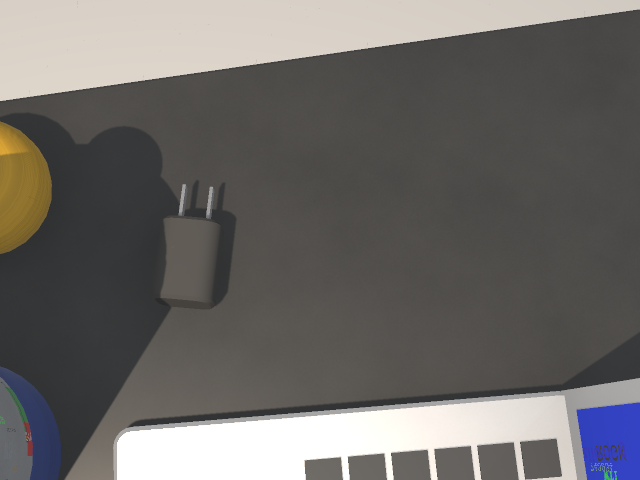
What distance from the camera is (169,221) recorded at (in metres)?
0.372

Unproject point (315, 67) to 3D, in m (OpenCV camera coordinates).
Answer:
(-0.002, -0.087, 0.419)

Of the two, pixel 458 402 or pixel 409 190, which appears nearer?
pixel 458 402

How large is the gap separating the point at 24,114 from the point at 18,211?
77 mm

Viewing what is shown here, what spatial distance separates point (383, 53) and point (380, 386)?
167 mm

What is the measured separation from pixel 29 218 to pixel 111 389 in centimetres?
8.6

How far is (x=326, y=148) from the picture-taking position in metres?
0.409

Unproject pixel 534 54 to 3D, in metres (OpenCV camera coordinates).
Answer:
(0.109, -0.095, 0.423)

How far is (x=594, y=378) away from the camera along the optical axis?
1.259ft

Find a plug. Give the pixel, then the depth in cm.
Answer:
(188, 259), 36.7 cm

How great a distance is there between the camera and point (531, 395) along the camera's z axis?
371 mm

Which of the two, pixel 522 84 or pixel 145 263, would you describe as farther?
pixel 522 84

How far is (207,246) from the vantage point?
14.56 inches

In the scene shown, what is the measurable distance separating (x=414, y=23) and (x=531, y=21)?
0.528 ft

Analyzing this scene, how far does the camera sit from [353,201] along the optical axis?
0.403 metres

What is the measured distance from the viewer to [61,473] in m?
0.370

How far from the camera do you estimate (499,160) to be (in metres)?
0.409
